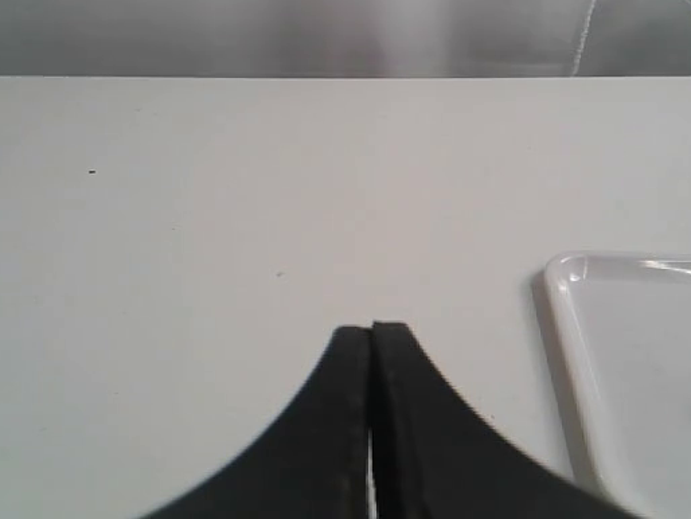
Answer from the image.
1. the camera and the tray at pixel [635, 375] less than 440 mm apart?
Yes
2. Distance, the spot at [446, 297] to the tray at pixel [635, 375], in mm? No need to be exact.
109 mm
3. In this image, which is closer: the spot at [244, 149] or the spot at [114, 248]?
The spot at [114, 248]
